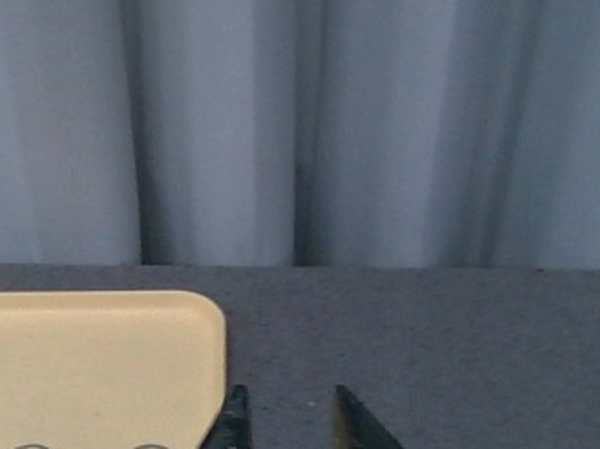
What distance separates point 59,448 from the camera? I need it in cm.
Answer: 39.4
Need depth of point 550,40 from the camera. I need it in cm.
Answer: 52.2
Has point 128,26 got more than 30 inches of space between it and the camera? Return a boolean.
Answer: False
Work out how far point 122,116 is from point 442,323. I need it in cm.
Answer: 24.6
